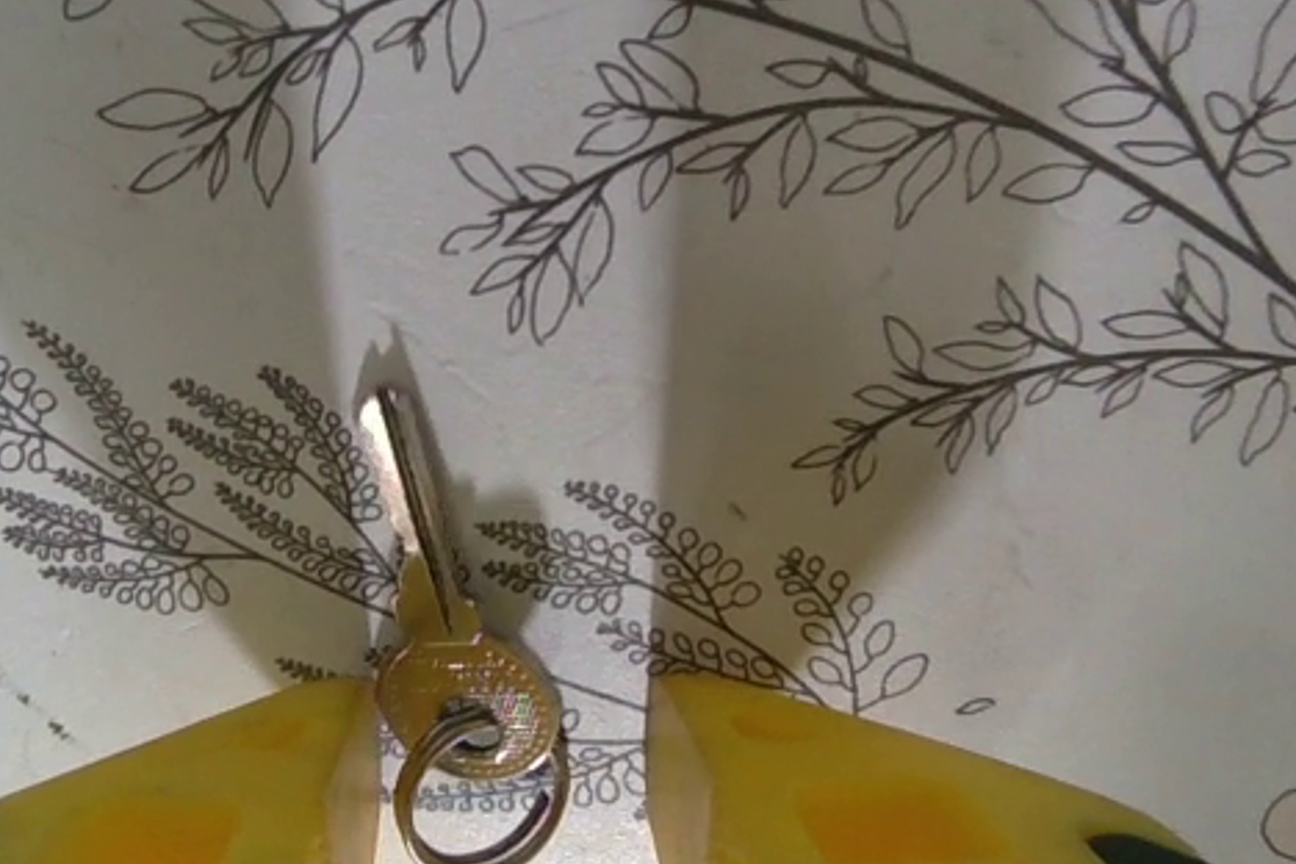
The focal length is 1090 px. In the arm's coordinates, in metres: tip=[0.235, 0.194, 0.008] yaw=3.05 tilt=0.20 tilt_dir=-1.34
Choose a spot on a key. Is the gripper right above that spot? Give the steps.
Key: at (450, 668)
Going straight down, the gripper lands at: (517, 726)
Error right in the picture ~ -0.006 m
Error up in the picture ~ 0.008 m
Picture right, in the arm's axes = (cos(yaw), sin(yaw)) = (cos(3.05), sin(3.05)) = (-0.996, 0.091)
Picture up, in the arm's axes = (-sin(yaw), cos(yaw)) = (-0.091, -0.996)
Move = error right * picture right + error up * picture up = -0.006 * (-0.996, 0.091) + 0.008 * (-0.091, -0.996) = (0.005, -0.009) m
Goal = tip + move = (0.235, 0.194) + (0.005, -0.009) = (0.240, 0.185) m
Length of the move = sqrt(0.005**2 + (-0.009)**2) = 0.010 m
Lined up (within 0.02 m)? 0.010 < 0.02, so yes
